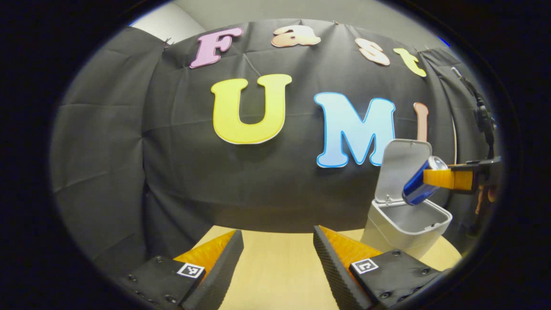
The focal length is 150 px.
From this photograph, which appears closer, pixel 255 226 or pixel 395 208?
pixel 395 208

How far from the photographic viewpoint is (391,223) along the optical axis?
0.716 feet

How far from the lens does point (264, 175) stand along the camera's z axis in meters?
0.59

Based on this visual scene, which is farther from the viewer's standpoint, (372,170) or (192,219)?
(192,219)

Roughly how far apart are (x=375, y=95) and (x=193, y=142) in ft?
2.71

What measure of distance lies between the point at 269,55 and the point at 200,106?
0.43 metres

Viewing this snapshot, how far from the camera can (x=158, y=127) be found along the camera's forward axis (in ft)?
1.95

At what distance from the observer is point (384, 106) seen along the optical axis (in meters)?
0.49

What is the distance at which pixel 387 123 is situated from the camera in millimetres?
493

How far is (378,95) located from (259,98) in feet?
1.70

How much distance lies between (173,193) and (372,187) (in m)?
0.96

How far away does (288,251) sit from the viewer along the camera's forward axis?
48.5cm

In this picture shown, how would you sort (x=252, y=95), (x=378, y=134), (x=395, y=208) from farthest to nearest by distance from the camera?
(x=252, y=95) > (x=378, y=134) > (x=395, y=208)

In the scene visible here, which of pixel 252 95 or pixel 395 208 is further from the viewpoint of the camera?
pixel 252 95

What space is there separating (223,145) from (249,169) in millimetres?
154

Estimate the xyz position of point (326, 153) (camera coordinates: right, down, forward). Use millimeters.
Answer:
(197, -8, 562)

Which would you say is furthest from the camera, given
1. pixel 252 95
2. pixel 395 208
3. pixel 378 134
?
pixel 252 95

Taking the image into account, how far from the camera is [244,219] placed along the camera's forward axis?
0.63 m

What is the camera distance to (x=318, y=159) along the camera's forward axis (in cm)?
56.7

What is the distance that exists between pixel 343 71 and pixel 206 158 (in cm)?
73.5

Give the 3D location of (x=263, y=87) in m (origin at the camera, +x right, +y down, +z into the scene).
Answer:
(-0.050, -0.332, 0.597)

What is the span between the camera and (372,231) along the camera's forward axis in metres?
0.29

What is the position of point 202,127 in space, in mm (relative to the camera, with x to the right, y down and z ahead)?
(-313, -136, 591)
